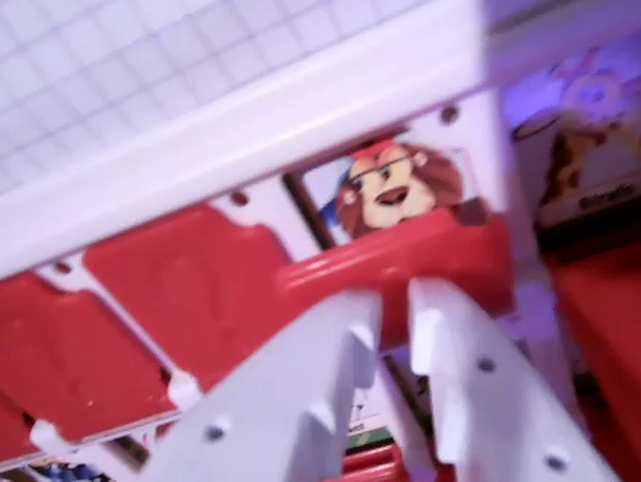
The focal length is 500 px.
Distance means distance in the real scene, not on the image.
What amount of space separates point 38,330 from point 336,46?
6.6cm

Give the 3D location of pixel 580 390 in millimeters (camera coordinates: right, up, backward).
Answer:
(52, -30, -99)

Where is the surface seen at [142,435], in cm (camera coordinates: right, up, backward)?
(-3.9, -4.3, -11.5)

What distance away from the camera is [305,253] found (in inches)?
3.06

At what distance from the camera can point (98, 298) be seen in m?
0.083

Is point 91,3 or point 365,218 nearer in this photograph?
point 91,3

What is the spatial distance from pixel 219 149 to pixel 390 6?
27 millimetres

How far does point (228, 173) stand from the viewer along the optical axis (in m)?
0.066

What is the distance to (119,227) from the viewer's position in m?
0.071

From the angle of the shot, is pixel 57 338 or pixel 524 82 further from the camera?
pixel 57 338

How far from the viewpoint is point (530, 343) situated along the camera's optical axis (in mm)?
86

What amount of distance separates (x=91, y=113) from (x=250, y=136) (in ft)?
0.068

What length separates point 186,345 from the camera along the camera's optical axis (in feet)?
0.282

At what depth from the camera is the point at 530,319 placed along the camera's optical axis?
83 millimetres

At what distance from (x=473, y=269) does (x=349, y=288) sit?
19 millimetres

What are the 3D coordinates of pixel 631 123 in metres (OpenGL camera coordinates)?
(0.044, 0.017, -0.069)

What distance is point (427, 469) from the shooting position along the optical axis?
0.105m

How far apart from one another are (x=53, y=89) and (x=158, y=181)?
0.016 metres

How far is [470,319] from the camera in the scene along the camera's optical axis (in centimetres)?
6.3
